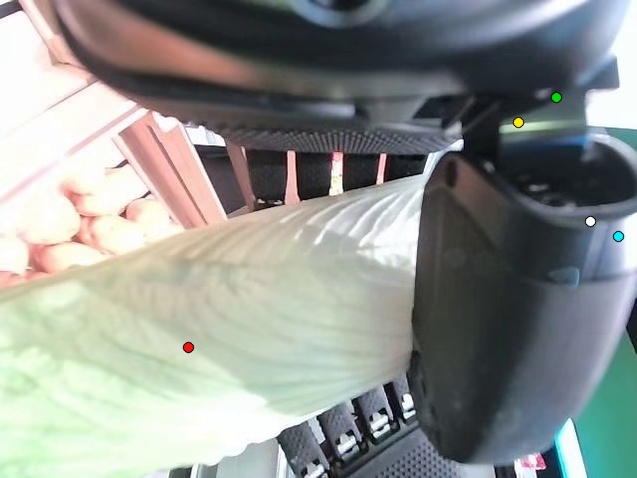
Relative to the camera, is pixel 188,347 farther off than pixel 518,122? yes
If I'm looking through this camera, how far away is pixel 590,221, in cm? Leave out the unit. 4.2
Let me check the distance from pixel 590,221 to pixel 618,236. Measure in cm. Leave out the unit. 0.5
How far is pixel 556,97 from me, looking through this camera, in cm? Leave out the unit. 5.0
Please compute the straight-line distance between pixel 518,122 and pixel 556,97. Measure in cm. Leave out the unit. 0.6
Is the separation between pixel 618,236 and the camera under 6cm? yes
